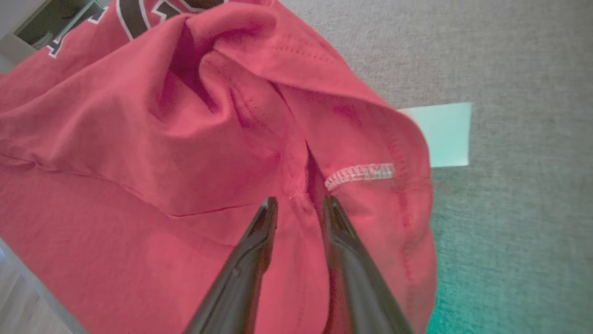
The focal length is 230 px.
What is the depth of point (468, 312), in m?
0.085
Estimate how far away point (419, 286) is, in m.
0.092
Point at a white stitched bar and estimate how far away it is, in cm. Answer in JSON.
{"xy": [358, 175], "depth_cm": 10.2}
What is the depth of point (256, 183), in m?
0.130
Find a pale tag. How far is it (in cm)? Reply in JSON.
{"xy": [440, 135], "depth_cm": 11.0}
